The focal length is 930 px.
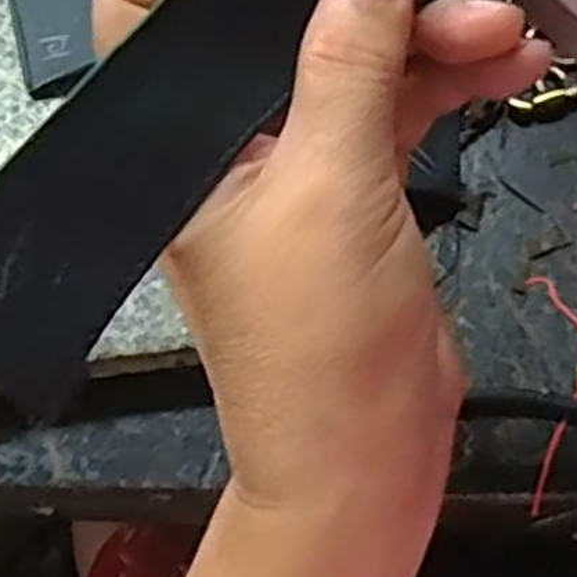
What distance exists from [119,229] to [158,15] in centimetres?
4.5

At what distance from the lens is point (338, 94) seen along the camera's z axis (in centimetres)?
17.6

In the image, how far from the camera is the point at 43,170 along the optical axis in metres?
0.180

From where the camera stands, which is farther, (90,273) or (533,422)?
(533,422)

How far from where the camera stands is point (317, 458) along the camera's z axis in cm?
18.4

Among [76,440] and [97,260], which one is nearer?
[97,260]

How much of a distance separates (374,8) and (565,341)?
0.490 feet

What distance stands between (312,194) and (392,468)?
5.8 centimetres

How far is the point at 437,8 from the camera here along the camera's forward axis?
19.0 cm

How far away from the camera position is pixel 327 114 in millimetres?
177

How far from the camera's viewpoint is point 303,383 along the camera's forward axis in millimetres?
181

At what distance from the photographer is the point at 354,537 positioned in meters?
0.190

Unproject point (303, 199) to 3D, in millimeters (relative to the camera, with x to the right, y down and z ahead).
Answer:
(3, -17, 176)

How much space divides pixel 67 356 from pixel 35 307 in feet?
0.039

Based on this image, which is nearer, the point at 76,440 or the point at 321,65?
the point at 321,65

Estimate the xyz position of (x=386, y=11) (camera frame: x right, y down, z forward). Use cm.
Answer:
(2.0, -5.5, 18.1)

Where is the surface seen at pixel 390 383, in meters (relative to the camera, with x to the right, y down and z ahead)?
(0.020, 0.018, 0.184)

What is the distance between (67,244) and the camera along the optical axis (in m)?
0.181

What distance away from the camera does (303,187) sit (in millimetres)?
177

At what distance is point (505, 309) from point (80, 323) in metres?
0.157
